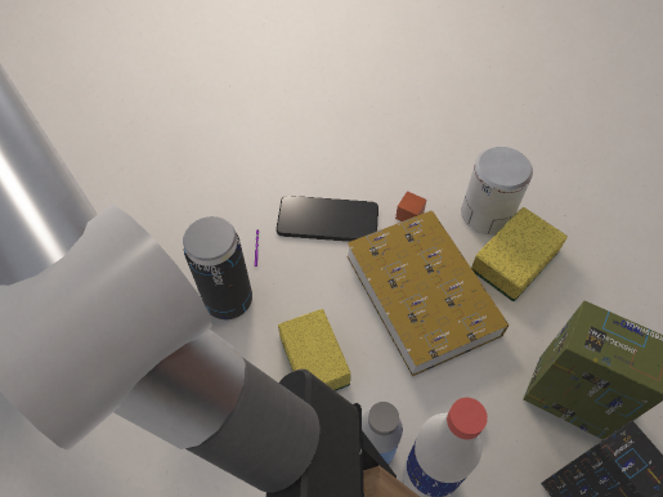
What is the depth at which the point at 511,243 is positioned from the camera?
805 millimetres

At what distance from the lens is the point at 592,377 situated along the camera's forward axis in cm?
61.6

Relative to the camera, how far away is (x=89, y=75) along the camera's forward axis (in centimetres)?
103.6

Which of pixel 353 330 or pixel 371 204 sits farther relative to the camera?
pixel 371 204

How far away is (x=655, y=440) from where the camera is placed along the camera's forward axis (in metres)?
0.71

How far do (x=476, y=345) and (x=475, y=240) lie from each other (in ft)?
0.53

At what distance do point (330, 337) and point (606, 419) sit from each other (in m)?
0.32

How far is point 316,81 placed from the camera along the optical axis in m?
1.03

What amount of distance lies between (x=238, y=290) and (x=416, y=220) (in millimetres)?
264

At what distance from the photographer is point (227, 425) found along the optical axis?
0.917 ft

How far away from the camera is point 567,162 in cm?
93.1

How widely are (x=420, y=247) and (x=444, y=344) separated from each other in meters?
0.14

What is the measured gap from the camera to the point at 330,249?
2.782 ft

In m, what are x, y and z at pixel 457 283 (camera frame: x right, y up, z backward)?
(0.162, -0.046, -0.778)

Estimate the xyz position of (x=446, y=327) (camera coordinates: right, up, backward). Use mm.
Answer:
(141, -98, -746)
